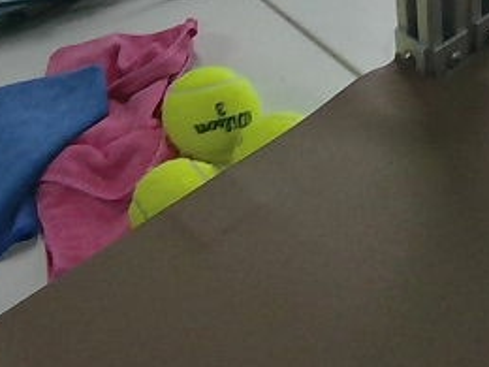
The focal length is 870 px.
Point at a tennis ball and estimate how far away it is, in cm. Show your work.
Location: (168, 183)
Endpoints: (130, 207), (199, 162)
Apparent span = √((199 - 130)² + (207 - 162)²) = 82 px
Actual span ≈ 5.0 cm
Distance from the camera = focal length × actual span / apparent span = 870 × 5.0 / 82 = 53.0 cm
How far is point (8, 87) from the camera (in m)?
0.655
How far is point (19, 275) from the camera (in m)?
0.561
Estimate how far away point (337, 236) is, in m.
0.441
